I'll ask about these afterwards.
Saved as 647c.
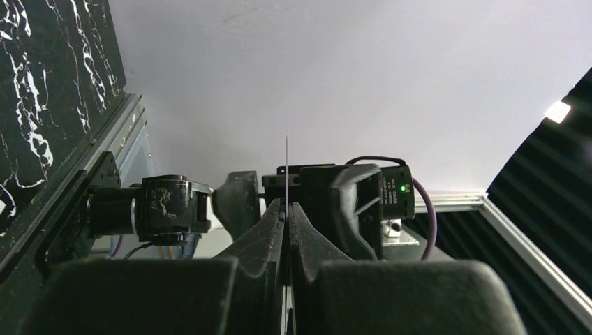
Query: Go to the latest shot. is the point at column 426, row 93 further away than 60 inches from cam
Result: No
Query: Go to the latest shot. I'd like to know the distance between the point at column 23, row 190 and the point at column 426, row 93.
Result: 27.1 inches
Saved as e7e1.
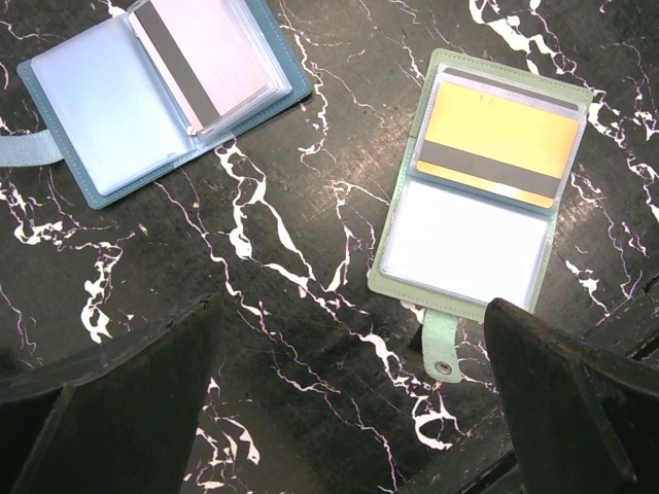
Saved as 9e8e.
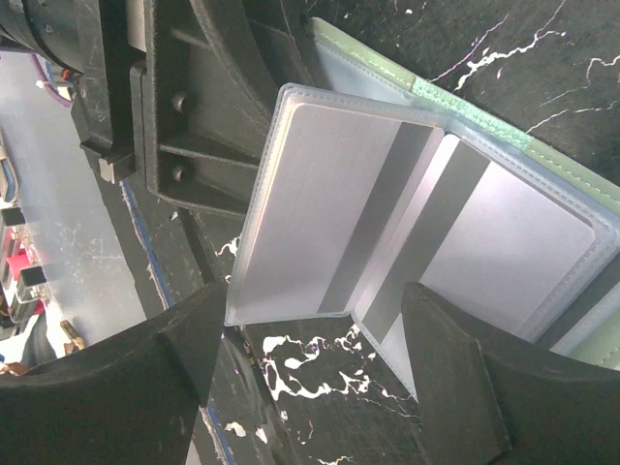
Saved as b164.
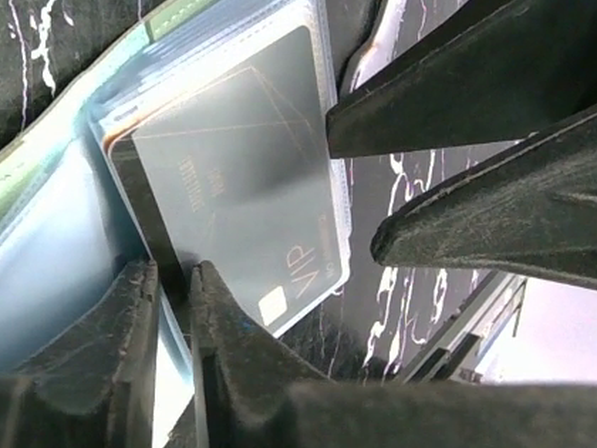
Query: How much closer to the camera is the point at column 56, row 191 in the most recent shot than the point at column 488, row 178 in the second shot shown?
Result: 6.0 inches
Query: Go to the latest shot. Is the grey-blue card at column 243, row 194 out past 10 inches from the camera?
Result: No
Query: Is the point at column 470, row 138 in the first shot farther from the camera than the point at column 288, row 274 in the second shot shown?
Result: Yes
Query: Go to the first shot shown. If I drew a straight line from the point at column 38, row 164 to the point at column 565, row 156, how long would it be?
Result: 117.3 inches
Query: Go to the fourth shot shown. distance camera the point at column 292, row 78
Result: 5.8 inches
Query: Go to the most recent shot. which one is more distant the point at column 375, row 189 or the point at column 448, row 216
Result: The point at column 375, row 189
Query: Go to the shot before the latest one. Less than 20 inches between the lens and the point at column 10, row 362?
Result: No
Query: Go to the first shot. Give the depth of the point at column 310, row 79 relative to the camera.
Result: 24.1 inches
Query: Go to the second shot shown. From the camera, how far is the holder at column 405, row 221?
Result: 10.5 inches
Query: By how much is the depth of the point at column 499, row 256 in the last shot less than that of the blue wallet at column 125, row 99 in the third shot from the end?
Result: 5.6 inches
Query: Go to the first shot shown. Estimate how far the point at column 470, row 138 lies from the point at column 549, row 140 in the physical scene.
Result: 87.8 inches
